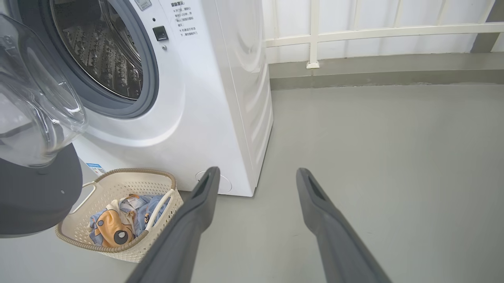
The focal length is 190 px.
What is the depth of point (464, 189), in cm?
46.9
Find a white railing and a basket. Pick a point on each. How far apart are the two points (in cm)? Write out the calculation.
White railing: pixel (378, 33), depth: about 90.9 cm
Basket: pixel (121, 182), depth: about 57.5 cm
Gap in the image plane: about 120.0 cm
Depth gap = 90.9 - 57.5 = 33.4 cm
Straight-line distance = sqrt(gap in the image plane^2 + depth gap^2) = sqrt(120.0^2 + 33.4^2) = 124.6 cm
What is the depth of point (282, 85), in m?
1.030
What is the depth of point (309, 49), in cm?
105.5
